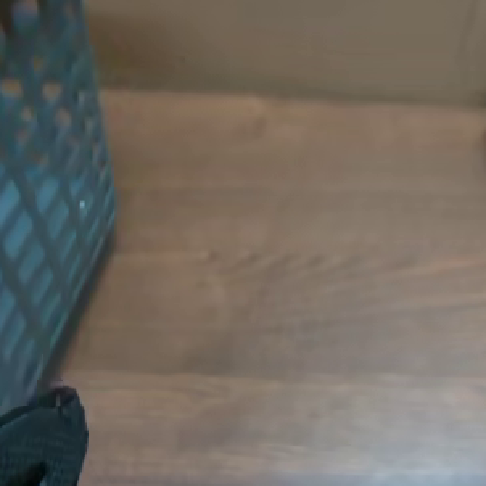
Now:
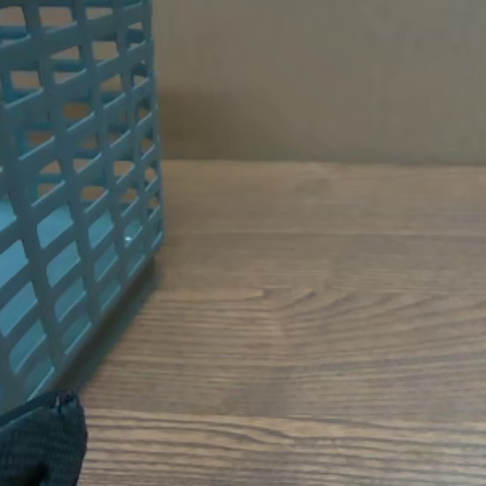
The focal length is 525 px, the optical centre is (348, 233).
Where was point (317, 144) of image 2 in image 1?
[255, 77]
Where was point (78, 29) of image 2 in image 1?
[27, 89]
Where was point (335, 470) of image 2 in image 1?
[273, 419]
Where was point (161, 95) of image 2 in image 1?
[91, 24]
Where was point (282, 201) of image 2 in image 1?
[223, 147]
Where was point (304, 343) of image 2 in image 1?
[247, 306]
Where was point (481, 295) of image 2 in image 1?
[397, 255]
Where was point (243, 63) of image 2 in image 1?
out of view
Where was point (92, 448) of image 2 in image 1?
on the gripper
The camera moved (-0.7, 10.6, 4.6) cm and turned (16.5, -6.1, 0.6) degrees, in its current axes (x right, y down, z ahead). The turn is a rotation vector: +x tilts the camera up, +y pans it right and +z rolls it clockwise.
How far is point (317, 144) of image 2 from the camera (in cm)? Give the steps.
Match in image 1: (255, 77)
Lens distortion: small
Without the rotation = (255, 77) rotated by (-16.5, 6.1, -0.6) degrees = (314, 234)
Shift in y = 234 − 144 = 90 px
Pixels from centre = 234 − 233 = 1 px
Depth = (focal length × move down − pixels from centre × move ahead) / shift = (525 × 10.6 − 1 × 4.6) / 90 = (5565 − 4.6) / 90 = 5560.4 / 90 = 61.8 cm
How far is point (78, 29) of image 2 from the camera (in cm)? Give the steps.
Match in image 1: (27, 89)
Lens distortion: small
Without the rotation = (27, 89) rotated by (-16.5, 6.1, -0.6) degrees = (108, 250)
Shift in y = 250 − 29 = 221 px
Pixels from centre = 250 − 233 = 17 px
Depth = (focal length × move down − pixels from centre × move ahead) / shift = (525 × 10.6 − 17 × 4.6) / 221 = (5565 − 78.2) / 221 = 5486.8 / 221 = 24.8 cm
